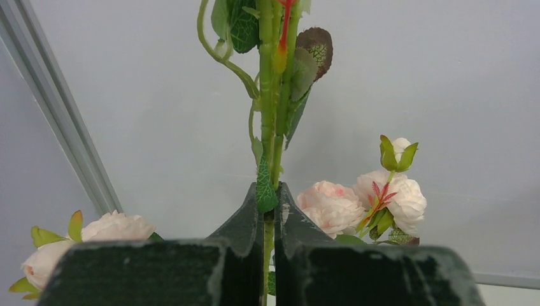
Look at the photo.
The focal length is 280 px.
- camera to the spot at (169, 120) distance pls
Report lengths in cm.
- The spot at (169, 120) appears at a camera distance of 42.0 centimeters.
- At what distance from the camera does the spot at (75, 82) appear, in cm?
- The distance from the camera to the spot at (75, 82) is 38.8 centimeters.
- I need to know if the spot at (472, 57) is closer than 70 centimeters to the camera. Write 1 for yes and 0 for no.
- 1
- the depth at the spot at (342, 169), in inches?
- The camera is separated from the spot at (342, 169) by 18.4 inches.
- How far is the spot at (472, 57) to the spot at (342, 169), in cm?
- Between the spot at (472, 57) and the spot at (342, 169), the distance is 23.6 centimeters.
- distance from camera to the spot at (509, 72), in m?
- In this image, the depth of the spot at (509, 72) is roughly 0.351 meters.
